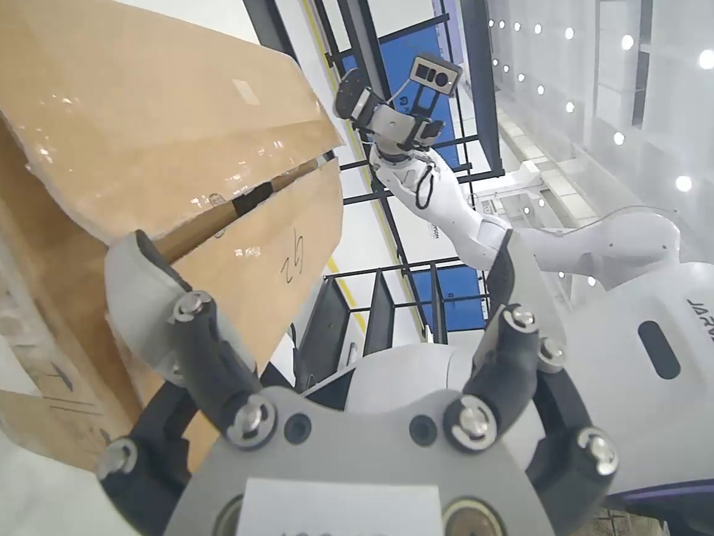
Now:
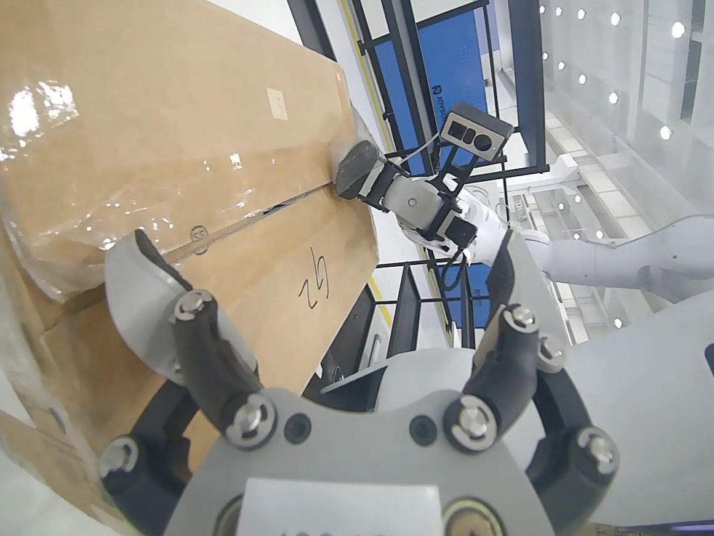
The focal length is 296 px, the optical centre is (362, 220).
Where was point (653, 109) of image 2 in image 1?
[606, 117]
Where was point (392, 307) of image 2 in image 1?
[366, 313]
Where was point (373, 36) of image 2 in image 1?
[340, 48]
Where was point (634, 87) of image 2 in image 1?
[589, 97]
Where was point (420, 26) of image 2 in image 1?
[382, 41]
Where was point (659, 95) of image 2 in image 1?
[611, 103]
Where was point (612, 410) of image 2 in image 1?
hidden
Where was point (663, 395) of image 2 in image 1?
[604, 372]
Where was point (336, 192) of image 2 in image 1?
moved
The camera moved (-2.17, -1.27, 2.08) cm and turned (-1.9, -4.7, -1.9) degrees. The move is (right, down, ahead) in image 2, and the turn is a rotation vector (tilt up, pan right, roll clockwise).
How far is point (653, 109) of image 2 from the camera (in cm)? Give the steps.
Same point in image 1: (606, 117)
Lens distortion: too large to triangulate
Estimated depth ~ 369.6 cm
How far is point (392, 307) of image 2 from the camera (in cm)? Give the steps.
Same point in image 1: (366, 313)
Lens distortion: small
Without the rotation = (366, 313) rotated by (1.9, 4.7, 1.9) degrees = (387, 303)
Disparity in x = 387 - 392 = -5 px, too small to triangulate
Estimated depth ~ 238.5 cm
